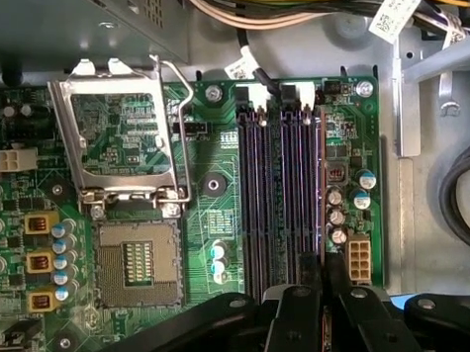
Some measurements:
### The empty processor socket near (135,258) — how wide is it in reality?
39 mm

